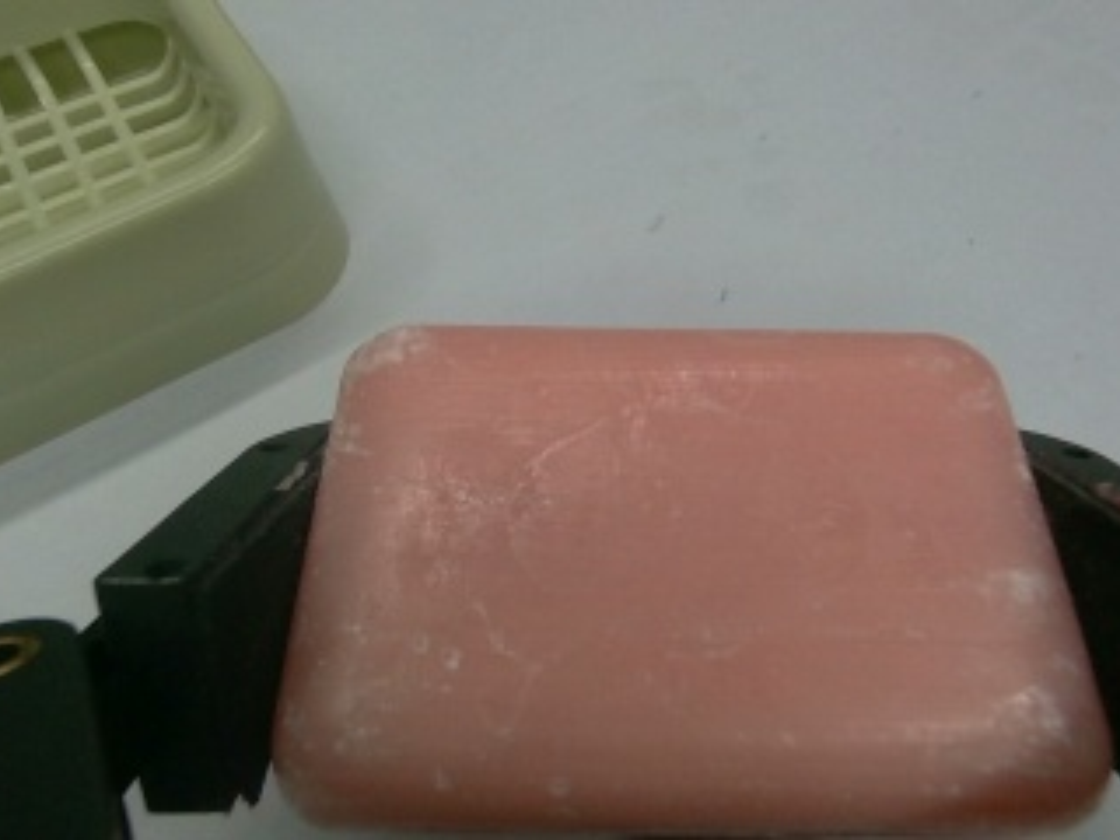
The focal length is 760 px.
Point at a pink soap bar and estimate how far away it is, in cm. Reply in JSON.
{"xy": [684, 614], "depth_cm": 6.6}
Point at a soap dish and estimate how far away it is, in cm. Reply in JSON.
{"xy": [92, 225], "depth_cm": 11.1}
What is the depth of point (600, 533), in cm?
7.0
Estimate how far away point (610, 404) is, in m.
0.077
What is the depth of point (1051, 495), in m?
0.077
